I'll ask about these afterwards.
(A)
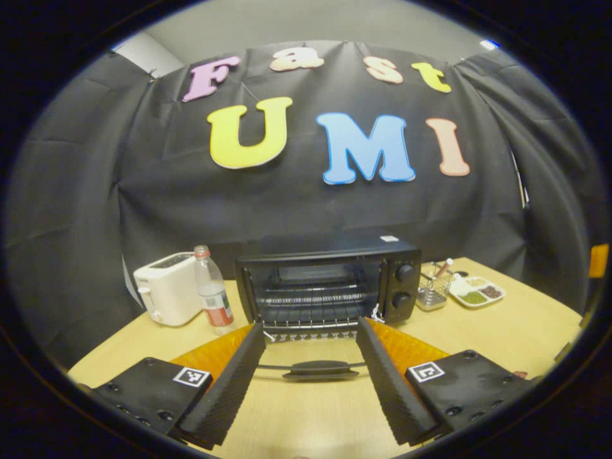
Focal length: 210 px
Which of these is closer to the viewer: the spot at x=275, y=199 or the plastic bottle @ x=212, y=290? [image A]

The plastic bottle @ x=212, y=290.

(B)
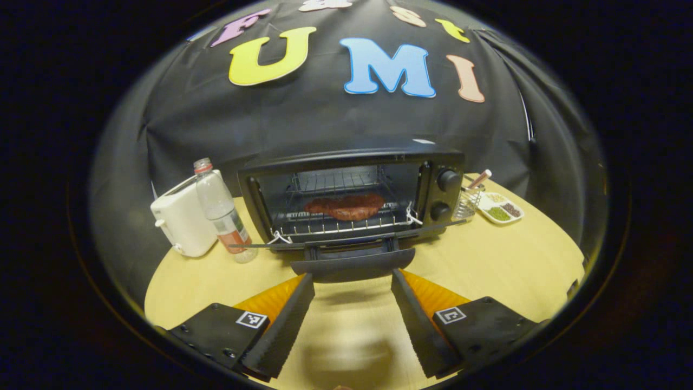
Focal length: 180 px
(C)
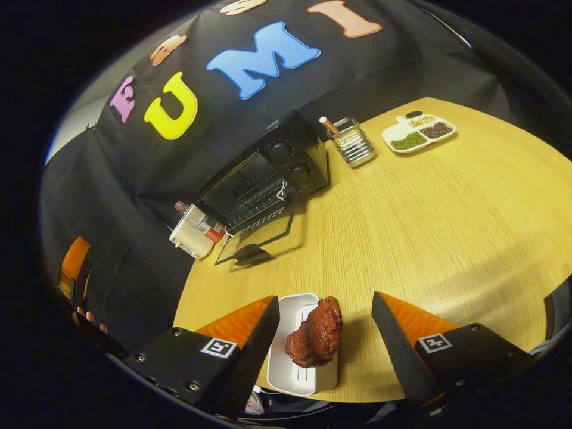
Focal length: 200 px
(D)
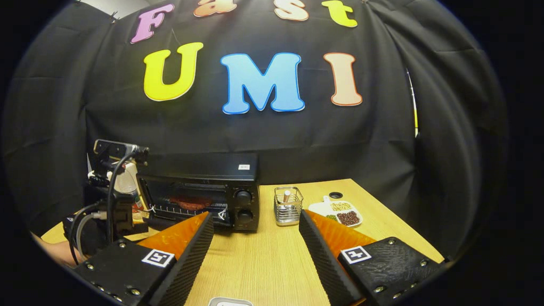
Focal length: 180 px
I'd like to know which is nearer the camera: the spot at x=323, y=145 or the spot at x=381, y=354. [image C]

The spot at x=381, y=354.

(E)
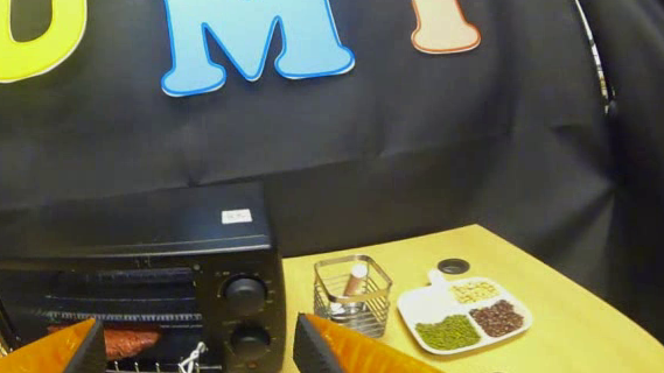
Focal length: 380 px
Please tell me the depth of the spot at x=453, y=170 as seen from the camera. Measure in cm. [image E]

73 centimetres.

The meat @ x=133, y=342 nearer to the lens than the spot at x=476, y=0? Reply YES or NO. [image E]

YES.

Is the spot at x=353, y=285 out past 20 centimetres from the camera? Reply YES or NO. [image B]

YES.

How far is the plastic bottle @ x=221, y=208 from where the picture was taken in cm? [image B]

24 centimetres.

